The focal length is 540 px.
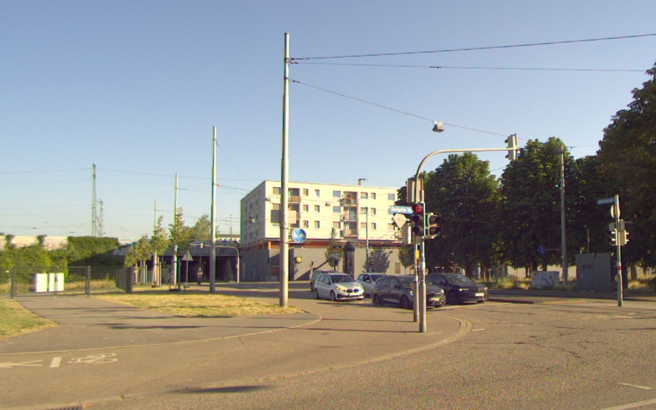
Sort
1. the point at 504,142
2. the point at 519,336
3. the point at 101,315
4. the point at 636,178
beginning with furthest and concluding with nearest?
the point at 636,178
the point at 504,142
the point at 101,315
the point at 519,336

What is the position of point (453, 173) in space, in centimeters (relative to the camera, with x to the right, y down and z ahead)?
(1373, -333, 5762)

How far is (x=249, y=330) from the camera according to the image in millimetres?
13023

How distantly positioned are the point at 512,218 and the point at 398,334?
4325 centimetres

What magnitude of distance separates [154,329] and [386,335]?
5.61 metres

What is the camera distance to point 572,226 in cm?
4786

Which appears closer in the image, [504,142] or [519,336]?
[519,336]

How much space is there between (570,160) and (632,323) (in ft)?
130

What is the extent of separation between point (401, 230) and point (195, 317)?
6.55m

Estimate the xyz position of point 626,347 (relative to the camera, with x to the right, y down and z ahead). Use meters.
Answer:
(5.28, 2.43, 8.77)

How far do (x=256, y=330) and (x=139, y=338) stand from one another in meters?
2.54

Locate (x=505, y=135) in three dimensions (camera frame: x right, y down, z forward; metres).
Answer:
(6.27, -2.38, 18.49)

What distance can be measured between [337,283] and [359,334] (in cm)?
1766

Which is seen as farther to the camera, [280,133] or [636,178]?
[636,178]

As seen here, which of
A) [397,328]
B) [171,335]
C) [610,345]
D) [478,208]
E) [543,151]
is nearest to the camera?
[610,345]

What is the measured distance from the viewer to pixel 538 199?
4599cm

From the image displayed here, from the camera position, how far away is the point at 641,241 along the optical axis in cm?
3470

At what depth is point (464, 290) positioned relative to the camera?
77.7 ft

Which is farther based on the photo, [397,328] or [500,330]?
[397,328]

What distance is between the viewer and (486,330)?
12.6 meters

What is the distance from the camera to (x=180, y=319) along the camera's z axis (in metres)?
15.4

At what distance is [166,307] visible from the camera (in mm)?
20554

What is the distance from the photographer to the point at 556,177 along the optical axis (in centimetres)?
4691
